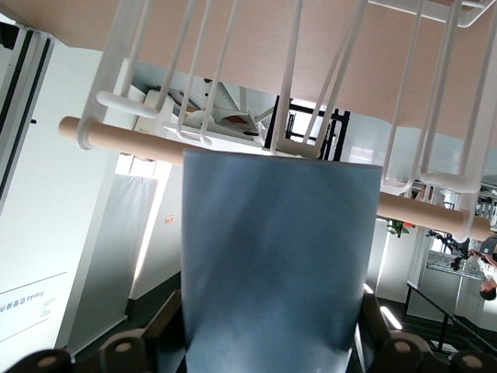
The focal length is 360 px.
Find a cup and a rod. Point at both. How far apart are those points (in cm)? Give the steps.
Cup: pixel (276, 258), depth ≈ 10.6 cm
Rod: pixel (119, 139), depth ≈ 19.7 cm
Offset in the image plane ≈ 10.2 cm
Depth offset = 19.7 - 10.6 = 9.1 cm
Straight-line distance = √(offset in the image plane² + depth offset²) = √(10.2² + 9.1²) = 13.7 cm
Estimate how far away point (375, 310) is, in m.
0.135
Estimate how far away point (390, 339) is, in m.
0.116
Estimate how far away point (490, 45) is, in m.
0.176
